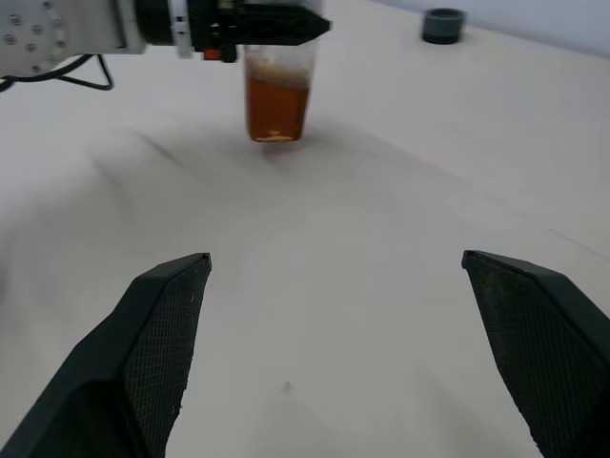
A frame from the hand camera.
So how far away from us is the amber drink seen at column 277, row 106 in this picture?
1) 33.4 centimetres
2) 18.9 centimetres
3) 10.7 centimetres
1
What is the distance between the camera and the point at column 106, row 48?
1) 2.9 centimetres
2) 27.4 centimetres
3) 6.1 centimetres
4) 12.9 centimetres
2
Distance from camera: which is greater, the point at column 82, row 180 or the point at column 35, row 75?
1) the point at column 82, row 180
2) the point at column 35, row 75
1
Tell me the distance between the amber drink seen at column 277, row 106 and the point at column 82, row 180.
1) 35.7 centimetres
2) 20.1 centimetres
2
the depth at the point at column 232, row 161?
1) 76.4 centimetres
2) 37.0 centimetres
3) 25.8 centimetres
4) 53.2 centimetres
2
